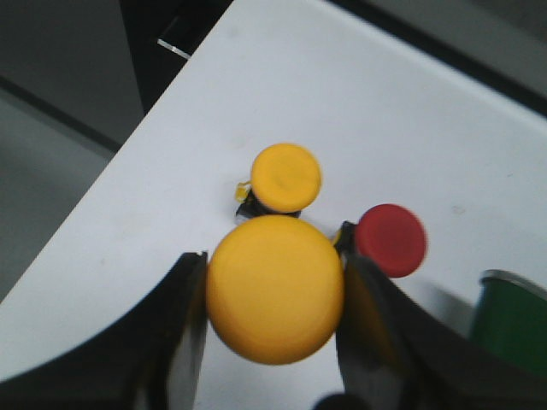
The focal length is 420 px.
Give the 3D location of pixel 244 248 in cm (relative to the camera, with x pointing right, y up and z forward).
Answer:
(-0.8, -1.7, 11.7)

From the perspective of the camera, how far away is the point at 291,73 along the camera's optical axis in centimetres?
33.3

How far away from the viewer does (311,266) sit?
0.116 metres

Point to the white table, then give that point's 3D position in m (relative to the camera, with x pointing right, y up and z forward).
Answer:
(385, 111), at (0.088, 0.059, 0.334)

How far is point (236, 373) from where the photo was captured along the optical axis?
24.9 cm

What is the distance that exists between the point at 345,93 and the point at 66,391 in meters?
0.307

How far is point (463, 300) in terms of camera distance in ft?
0.943

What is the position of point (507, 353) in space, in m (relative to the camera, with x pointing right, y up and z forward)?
(0.115, -0.082, 0.208)

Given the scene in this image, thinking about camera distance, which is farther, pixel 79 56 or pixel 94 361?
pixel 79 56

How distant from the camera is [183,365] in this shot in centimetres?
8.7

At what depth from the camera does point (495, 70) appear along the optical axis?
35.4 cm

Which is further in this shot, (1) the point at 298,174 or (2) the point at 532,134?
(2) the point at 532,134

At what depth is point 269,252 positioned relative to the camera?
0.116m

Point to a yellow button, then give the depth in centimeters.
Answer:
(274, 289), 11.2 centimeters

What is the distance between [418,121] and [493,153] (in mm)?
64

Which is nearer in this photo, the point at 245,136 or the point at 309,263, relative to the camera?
the point at 309,263

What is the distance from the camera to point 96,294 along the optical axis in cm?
25.3

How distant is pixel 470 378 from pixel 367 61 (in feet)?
1.042

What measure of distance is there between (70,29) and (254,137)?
482 mm
